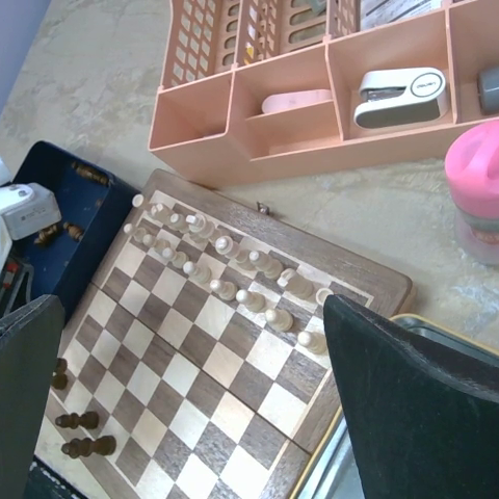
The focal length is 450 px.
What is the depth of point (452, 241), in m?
0.331
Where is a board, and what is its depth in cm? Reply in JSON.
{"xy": [211, 395], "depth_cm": 37.2}
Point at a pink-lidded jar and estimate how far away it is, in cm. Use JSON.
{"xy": [495, 155], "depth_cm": 21.1}
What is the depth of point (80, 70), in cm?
67.8
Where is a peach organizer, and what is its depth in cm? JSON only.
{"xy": [254, 49], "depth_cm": 43.5}
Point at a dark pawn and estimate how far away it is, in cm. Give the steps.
Pixel: (70, 420)
Edges: (55, 420), (99, 420)
Apparent size = 99 - 55 = 44 px
True size ≈ 4.2 cm
Depth = focal length · true size / apparent size = 450 · 4.2 / 44 = 43.0 cm
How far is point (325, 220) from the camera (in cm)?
39.0
